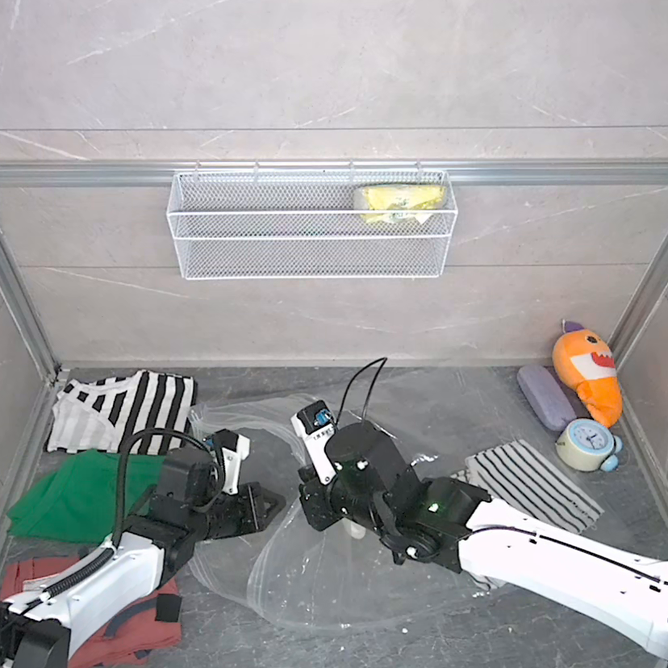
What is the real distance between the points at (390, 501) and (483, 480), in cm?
51.2
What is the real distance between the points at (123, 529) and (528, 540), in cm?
41.2
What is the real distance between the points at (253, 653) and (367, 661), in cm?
16.5
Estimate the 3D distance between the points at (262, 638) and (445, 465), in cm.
44.4
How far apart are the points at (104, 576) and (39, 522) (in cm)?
49.4
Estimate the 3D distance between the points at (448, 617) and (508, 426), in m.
0.39
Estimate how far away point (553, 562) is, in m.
0.50
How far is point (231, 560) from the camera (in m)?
0.95
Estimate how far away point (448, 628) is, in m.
0.88
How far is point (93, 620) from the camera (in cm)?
52.6
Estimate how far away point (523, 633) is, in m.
0.88
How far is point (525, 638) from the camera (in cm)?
87.3
